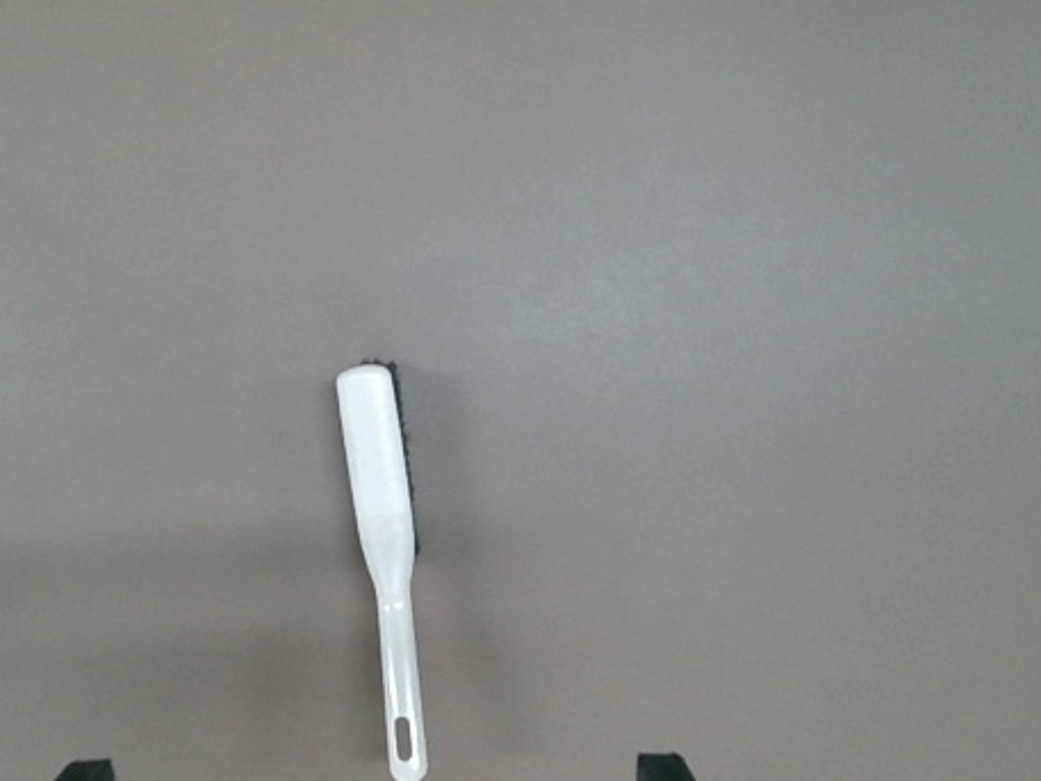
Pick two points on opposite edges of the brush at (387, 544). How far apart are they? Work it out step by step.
True size ~ 28.3 cm
Opposite edges: (363, 364), (419, 779)
Apparent size = sqrt((419 - 363)**2 + (779 - 364)**2) = 419 px
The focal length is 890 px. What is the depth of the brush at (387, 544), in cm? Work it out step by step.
Depth = focal length * true size / apparent size = 890 * 28.3 / 419 = 60.1 cm
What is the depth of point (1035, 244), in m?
0.608
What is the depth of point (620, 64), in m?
0.615
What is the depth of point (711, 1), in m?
0.609
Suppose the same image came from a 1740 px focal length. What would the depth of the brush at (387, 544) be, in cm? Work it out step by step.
Depth = focal length * true size / apparent size = 1740 * 28.3 / 419 = 117.5 cm
